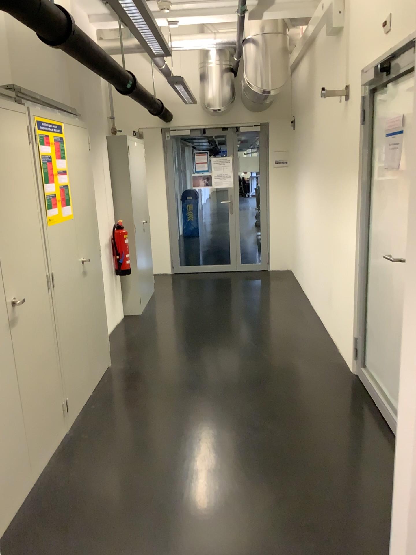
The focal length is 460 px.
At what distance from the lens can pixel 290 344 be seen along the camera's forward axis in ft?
13.3

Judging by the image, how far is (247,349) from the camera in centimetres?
400

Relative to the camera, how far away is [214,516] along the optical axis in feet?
6.84

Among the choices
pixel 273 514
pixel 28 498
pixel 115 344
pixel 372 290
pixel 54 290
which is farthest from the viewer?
pixel 115 344

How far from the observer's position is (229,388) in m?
3.30

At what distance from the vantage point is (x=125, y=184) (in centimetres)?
487

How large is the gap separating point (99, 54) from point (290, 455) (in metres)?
2.58

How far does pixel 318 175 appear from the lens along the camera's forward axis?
14.7 ft

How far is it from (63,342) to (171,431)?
2.77ft

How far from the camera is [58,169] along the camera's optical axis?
2805 millimetres

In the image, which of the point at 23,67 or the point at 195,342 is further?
the point at 195,342

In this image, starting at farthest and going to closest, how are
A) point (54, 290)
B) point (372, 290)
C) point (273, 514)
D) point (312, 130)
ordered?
point (312, 130) > point (372, 290) > point (54, 290) > point (273, 514)

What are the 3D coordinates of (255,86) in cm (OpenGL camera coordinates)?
(50, 191, -477)

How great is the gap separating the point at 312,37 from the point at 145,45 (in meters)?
1.77

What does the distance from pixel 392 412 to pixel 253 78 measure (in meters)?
3.52

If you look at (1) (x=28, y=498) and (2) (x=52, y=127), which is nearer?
(1) (x=28, y=498)

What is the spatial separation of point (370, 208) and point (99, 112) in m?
2.49

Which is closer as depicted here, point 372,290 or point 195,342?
point 372,290

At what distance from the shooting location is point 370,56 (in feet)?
8.66

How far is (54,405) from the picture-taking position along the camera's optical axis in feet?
8.61

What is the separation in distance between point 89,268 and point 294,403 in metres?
1.74

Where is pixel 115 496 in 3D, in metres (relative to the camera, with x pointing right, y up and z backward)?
(-0.45, -1.09, -2.24)

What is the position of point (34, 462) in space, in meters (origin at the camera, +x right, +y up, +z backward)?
(-0.89, -0.98, -2.37)
